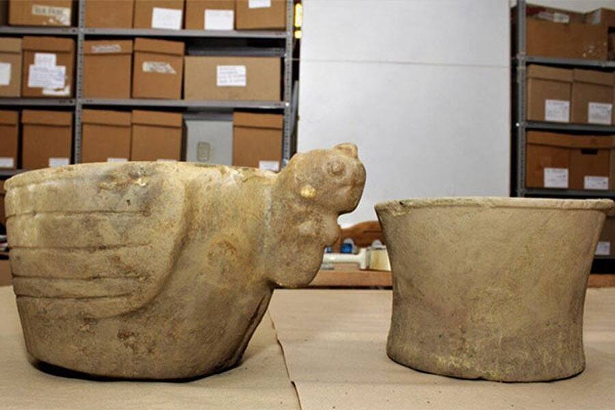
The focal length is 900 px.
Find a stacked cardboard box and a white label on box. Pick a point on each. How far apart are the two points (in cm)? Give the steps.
Stacked cardboard box: pixel (232, 78), depth ~ 385.0 cm
White label on box: pixel (53, 14), depth ~ 389.2 cm
Gap across the image ~ 82.6 cm
Depth gap = 389.2 - 385.0 = 4.2 cm
Straight-line distance = sqrt(gap across the image**2 + depth gap**2) = sqrt(82.6**2 + 4.2**2) = 82.7 cm
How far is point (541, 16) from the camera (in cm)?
412.6
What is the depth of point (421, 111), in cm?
385.4
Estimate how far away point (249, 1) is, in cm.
389.2
